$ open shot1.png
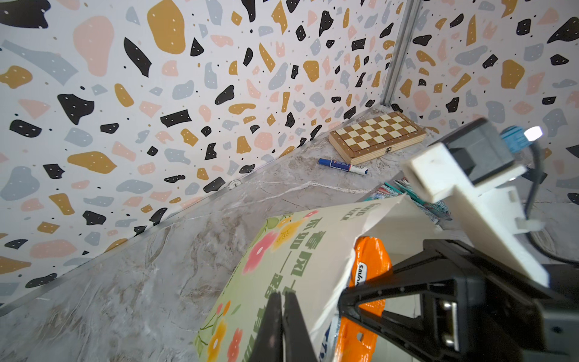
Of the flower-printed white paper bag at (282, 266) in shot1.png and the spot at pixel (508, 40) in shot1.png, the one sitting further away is the spot at pixel (508, 40) in shot1.png.
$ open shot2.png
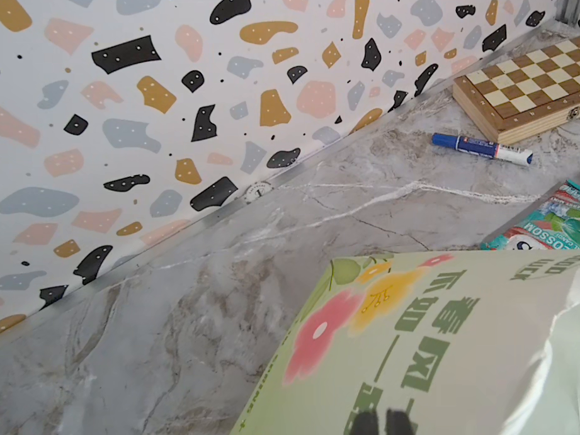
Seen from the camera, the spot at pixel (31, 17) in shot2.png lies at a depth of 386 millimeters.
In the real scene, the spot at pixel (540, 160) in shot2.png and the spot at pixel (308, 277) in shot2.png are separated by 322 millimeters, point to point.
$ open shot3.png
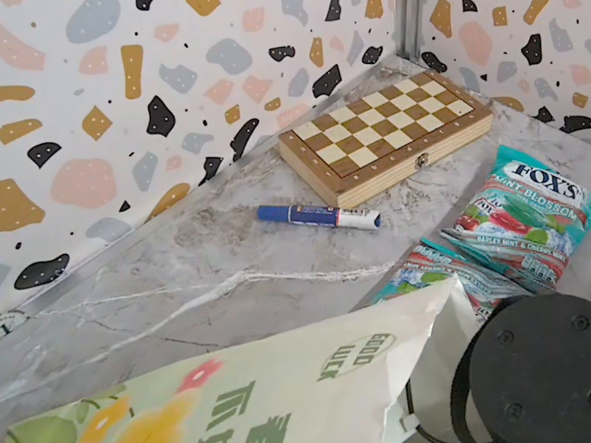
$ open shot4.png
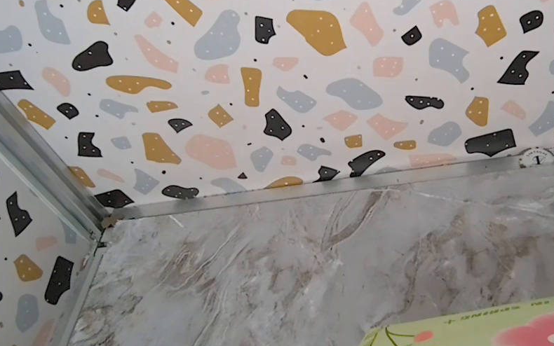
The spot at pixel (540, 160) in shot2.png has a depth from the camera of 483 millimeters.
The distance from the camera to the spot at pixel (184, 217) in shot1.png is 497 millimeters.
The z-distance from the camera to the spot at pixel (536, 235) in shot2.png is 397 millimeters.
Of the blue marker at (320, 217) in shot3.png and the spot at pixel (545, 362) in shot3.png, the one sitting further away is the blue marker at (320, 217) in shot3.png.
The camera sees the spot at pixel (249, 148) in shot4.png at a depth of 578 millimeters.
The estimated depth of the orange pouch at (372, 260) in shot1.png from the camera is 162 millimeters.
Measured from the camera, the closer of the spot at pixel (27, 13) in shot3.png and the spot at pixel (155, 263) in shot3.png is the spot at pixel (27, 13) in shot3.png.
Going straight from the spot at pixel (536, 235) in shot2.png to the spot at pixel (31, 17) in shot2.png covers 484 millimeters.
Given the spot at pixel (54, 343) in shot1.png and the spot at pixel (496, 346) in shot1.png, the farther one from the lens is the spot at pixel (54, 343) in shot1.png.
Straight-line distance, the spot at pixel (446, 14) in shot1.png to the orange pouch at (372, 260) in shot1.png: 690 millimeters.
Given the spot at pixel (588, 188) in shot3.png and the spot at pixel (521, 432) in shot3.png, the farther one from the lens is the spot at pixel (588, 188) in shot3.png.
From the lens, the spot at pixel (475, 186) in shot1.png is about 117 millimeters away.
